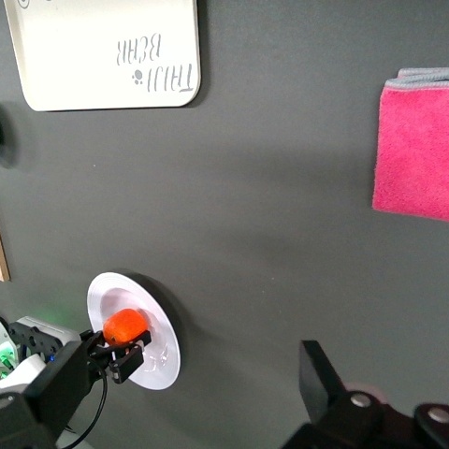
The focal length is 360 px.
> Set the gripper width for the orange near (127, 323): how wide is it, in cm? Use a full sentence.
The true width of the orange near (127, 323) is 6.7 centimeters.
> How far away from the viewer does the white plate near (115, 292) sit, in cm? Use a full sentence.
Relative to the camera, the white plate near (115, 292) sits at a depth of 62.8 centimeters.
